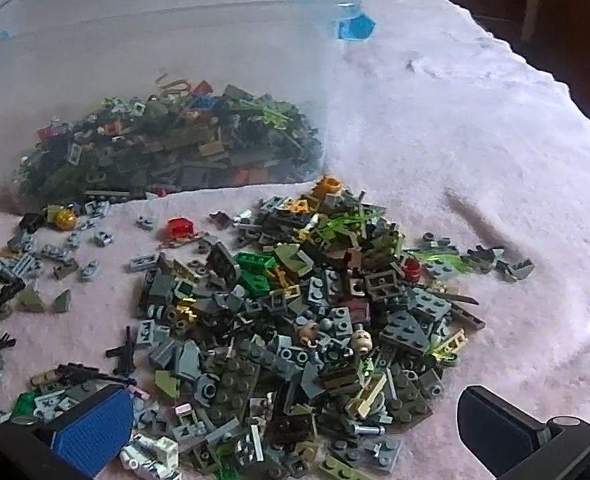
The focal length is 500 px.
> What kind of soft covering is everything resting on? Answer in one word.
Blanket
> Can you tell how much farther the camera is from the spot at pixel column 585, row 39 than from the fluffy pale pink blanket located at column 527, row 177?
1117 mm
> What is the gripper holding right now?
Nothing, its jaws are open.
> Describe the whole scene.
A large heap of small toy building pieces, mostly grey and dark green with a few bright red, yellow and green ones, is spread over a pale, soft fabric. Behind it stands a translucent plastic bin with more pieces inside, and smaller groups of pieces lie to the left and right. The two tips of a gripper show at the lower corners of the view.
